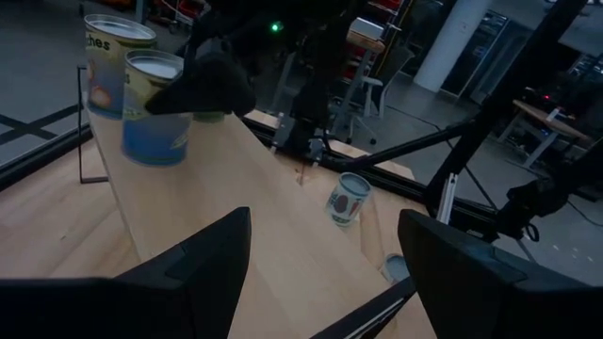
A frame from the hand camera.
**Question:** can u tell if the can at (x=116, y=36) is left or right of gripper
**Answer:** left

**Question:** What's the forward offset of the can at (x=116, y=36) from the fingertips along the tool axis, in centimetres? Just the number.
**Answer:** 23.6

